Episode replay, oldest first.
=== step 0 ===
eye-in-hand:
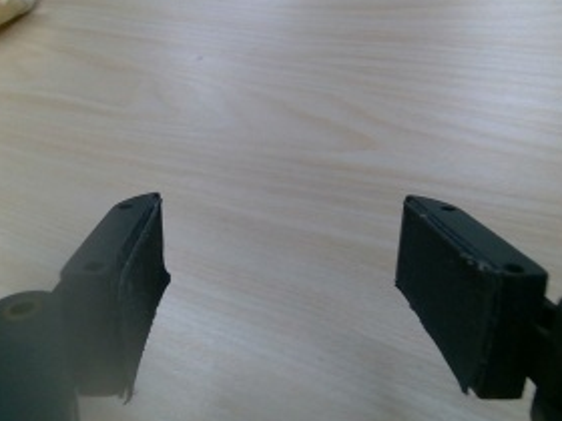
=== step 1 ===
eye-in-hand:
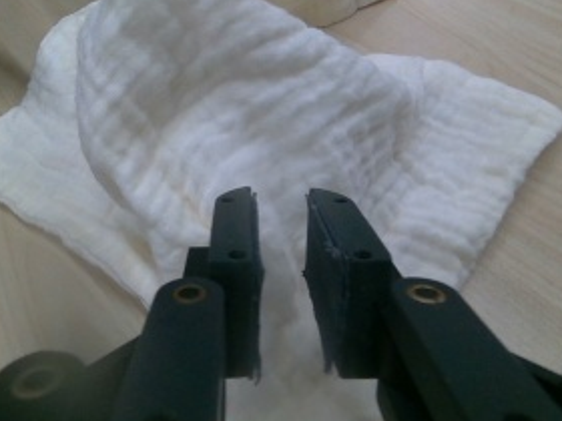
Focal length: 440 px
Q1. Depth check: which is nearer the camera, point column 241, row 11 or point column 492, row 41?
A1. point column 241, row 11

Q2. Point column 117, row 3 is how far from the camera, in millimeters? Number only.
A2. 121

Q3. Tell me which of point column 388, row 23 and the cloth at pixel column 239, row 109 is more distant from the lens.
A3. point column 388, row 23

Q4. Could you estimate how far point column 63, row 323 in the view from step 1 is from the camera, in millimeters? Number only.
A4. 147

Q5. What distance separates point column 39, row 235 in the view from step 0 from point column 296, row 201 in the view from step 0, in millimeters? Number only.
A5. 107

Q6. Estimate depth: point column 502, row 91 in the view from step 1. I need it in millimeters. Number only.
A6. 168

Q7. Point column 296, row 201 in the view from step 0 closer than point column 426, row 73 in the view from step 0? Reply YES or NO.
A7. YES

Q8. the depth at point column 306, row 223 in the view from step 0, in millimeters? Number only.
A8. 169

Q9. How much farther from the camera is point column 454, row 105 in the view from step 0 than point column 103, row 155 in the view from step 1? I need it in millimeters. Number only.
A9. 78

